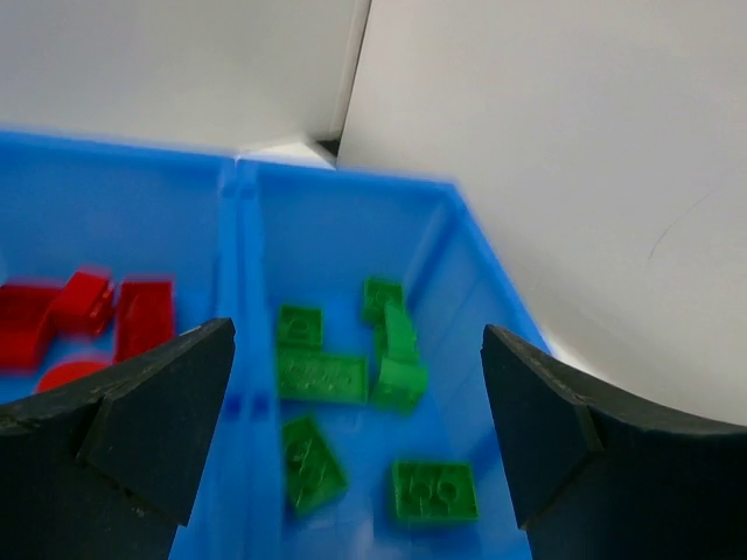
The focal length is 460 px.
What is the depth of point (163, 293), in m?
0.294
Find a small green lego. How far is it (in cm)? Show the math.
Position in the image: (299, 323)
Edges: (277, 324), (322, 329)
Size in the image = √((322 - 277)² + (329 - 324)²) = 45 px
Physical size ≈ 3.0 cm
Distance = focal length · physical size / size in the image = 460 · 3.0 / 45 = 30.7 cm
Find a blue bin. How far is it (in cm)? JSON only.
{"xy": [255, 238], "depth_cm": 22.2}
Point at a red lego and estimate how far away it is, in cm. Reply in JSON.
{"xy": [146, 317], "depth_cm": 27.8}
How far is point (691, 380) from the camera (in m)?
0.385
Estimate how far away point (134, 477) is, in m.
0.091
